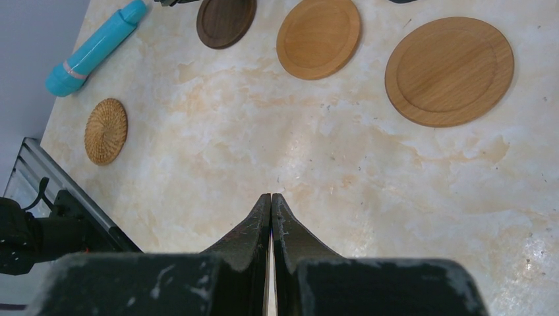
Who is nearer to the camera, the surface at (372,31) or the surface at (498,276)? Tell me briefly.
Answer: Going with the surface at (498,276).
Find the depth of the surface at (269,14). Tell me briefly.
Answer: Somewhere near 32.4 cm.
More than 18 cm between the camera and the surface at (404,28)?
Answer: yes
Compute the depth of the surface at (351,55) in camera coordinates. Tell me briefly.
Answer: Depth: 26.9 cm.
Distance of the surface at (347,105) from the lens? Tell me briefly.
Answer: 26.9 cm or so.
